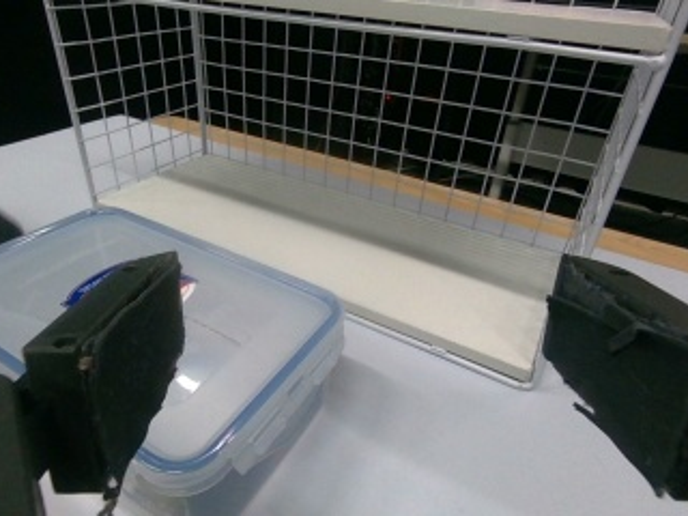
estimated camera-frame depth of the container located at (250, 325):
22.1 centimetres
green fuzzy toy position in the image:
not in frame
